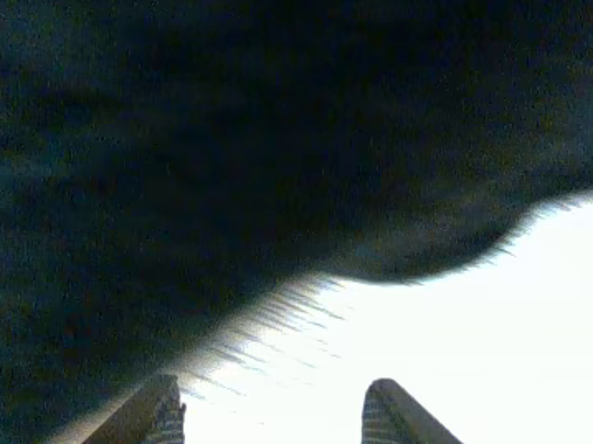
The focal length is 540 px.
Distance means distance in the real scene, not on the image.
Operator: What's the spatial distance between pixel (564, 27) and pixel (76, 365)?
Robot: Straight line: 5.0 inches.
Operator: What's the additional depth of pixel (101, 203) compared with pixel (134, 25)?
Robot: Approximately 0.8 inches.
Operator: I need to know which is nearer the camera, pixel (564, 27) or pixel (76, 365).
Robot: I'd say pixel (564, 27).
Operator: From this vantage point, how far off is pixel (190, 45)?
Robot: It's about 3.5 inches away.
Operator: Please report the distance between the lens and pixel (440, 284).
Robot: Its depth is about 4.2 inches.
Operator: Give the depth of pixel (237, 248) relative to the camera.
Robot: 4.3 inches, roughly.
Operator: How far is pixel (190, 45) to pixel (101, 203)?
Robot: Best guess: 1.5 inches.
